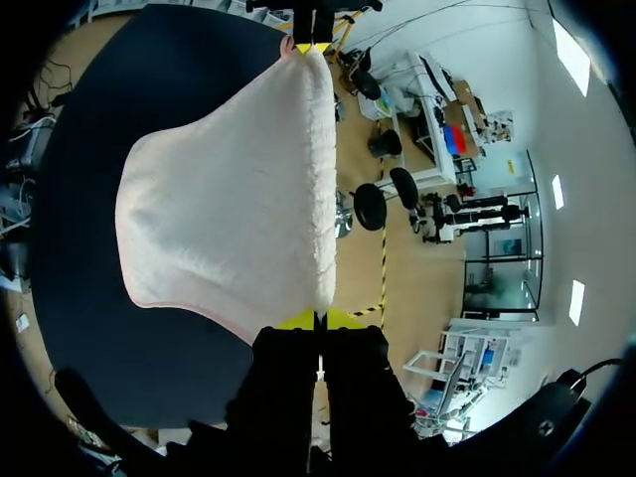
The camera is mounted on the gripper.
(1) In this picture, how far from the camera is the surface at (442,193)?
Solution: Maybe 112.5 in.
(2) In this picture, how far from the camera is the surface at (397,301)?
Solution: Maybe 80.0 in.
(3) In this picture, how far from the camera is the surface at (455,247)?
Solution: Maybe 132.7 in.
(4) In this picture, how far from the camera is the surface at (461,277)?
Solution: Maybe 142.3 in.
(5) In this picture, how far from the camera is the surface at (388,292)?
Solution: Maybe 75.7 in.
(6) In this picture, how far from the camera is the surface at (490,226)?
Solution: Maybe 78.5 in.
